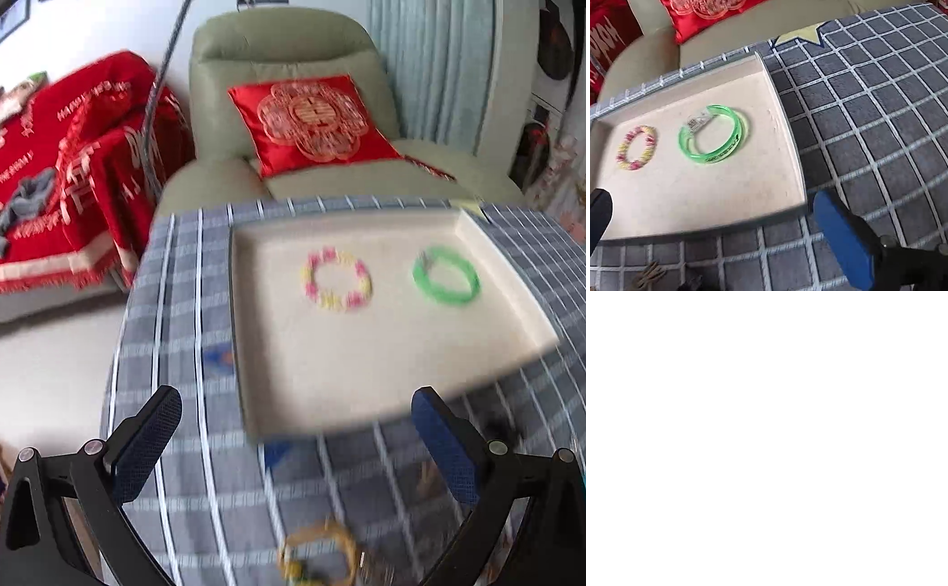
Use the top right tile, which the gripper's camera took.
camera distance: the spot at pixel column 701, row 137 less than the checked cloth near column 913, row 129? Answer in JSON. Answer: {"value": false}
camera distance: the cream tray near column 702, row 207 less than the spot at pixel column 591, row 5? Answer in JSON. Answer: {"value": true}
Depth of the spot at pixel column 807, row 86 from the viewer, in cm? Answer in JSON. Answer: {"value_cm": 28.8}
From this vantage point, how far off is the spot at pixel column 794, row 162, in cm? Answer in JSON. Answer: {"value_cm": 22.8}
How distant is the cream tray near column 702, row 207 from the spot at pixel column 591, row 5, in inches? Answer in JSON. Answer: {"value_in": 51.7}
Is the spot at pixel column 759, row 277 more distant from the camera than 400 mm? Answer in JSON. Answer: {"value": false}
